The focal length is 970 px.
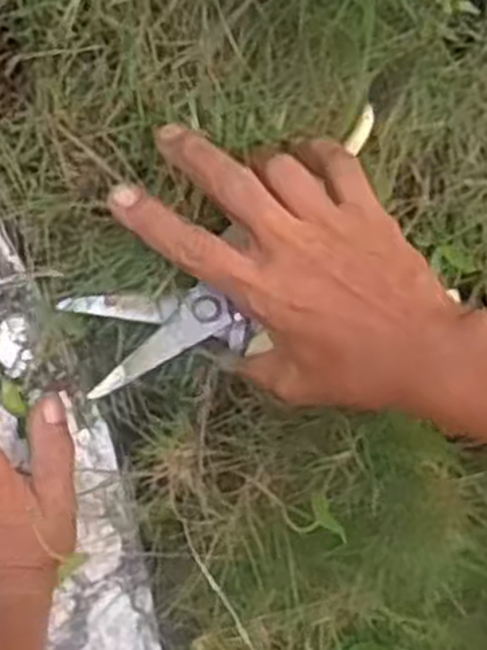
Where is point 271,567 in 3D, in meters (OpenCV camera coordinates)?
(0.014, 0.126, 0.505)

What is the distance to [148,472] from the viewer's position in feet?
1.603

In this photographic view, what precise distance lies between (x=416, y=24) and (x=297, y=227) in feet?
0.417

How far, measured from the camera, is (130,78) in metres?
0.454

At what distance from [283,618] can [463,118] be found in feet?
0.890

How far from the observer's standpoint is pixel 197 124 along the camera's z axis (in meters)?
0.450

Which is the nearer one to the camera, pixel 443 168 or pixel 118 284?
pixel 118 284

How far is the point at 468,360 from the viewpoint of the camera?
39.9cm

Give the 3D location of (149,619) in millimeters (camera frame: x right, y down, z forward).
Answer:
(-52, 163, 527)

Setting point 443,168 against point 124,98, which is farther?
point 443,168

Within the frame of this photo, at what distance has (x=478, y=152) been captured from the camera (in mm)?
519

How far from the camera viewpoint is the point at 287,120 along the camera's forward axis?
46.3 centimetres

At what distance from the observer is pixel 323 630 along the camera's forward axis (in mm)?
580

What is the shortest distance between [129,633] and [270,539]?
0.320 ft

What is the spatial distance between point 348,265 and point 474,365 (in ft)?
0.218

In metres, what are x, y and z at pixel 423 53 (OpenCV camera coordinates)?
(0.084, -0.129, 0.483)

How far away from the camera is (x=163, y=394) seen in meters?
0.494

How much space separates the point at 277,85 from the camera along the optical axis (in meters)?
0.460

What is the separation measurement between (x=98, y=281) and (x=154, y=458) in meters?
0.095

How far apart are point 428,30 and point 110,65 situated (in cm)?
15.2

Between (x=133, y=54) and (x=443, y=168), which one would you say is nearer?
(x=133, y=54)
